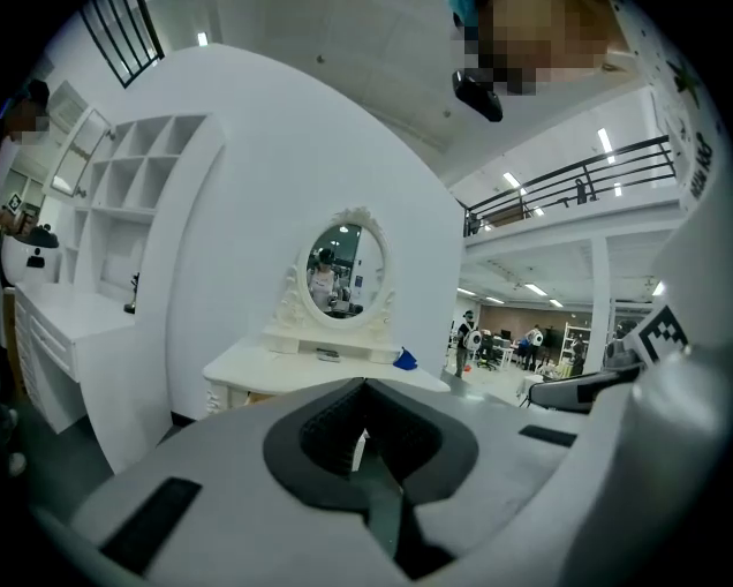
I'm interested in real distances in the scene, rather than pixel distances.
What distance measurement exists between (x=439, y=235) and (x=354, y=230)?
0.683m

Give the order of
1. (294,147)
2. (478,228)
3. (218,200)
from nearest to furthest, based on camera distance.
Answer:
(218,200) → (294,147) → (478,228)

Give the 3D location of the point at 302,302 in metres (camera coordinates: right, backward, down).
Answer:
(-0.337, -0.885, 0.049)

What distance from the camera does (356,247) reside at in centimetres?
101.8

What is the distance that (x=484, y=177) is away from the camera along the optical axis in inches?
167.50

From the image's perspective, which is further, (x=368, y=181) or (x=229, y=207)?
(x=368, y=181)

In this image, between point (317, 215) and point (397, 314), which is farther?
point (397, 314)

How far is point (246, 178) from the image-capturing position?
79.1 centimetres

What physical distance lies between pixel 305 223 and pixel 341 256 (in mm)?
280

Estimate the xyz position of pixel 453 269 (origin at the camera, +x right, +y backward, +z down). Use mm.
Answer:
(695, -1304, -194)

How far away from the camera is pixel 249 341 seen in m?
0.751

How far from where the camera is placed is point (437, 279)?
4.030 feet

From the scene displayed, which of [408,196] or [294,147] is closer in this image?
[294,147]

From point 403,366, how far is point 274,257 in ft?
2.987

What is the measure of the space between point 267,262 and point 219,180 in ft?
2.030

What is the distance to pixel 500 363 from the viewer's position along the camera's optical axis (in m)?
4.816

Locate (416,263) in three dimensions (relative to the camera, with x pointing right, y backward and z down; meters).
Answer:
(0.342, -1.154, -0.205)

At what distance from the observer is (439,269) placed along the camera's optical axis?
1.240m

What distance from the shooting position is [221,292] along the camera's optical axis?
768 mm

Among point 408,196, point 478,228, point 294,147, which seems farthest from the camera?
point 478,228

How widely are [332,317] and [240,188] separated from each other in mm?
934

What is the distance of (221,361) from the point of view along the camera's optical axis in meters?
0.492

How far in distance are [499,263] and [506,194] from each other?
1637 millimetres
